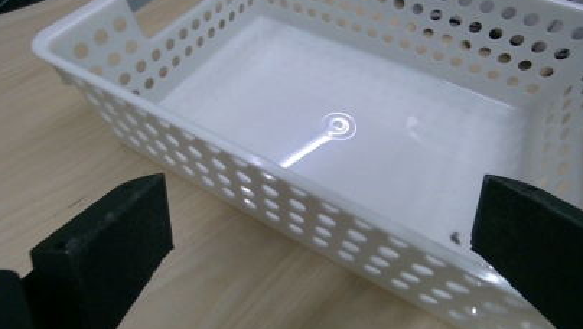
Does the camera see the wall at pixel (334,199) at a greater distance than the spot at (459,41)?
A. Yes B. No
B.
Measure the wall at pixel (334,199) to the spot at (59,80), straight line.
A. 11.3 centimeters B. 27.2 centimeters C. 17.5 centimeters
B.
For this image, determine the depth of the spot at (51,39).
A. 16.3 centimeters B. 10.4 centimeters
A.
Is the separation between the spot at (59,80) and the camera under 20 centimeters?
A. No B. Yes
A.
